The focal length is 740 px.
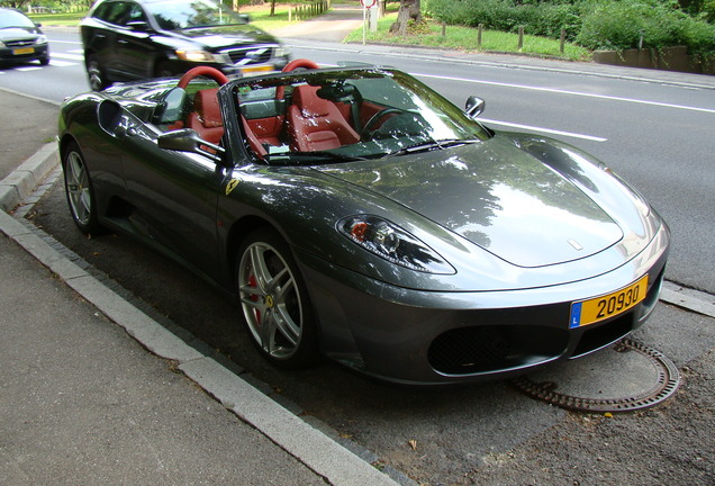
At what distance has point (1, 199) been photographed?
6.11 m

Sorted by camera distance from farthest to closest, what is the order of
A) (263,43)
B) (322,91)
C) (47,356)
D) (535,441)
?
1. (263,43)
2. (322,91)
3. (47,356)
4. (535,441)

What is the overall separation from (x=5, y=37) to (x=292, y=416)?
19.1m

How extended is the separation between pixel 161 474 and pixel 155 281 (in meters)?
2.21

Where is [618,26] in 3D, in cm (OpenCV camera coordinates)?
(737, -610, 2084)

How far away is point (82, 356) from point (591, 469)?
2.36m

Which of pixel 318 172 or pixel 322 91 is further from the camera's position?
pixel 322 91

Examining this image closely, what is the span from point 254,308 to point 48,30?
36546mm

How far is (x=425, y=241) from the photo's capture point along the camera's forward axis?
3006mm

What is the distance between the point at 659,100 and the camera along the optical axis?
12273mm

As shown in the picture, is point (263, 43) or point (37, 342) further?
point (263, 43)

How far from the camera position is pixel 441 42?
920 inches

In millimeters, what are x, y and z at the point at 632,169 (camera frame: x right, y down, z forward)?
(2721, -729, 7316)

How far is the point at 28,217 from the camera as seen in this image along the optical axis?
6.05 m

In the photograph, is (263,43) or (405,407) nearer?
(405,407)

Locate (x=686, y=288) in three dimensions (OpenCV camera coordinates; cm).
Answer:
(196, 27, 439)

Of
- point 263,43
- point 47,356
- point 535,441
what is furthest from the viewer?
point 263,43

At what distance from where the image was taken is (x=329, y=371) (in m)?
3.53

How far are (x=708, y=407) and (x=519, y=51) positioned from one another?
61.2 ft

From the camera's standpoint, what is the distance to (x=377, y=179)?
3.50 m

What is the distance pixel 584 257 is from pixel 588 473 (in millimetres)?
865

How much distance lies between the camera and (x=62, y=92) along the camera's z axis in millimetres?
13836

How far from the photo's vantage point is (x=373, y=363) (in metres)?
2.94
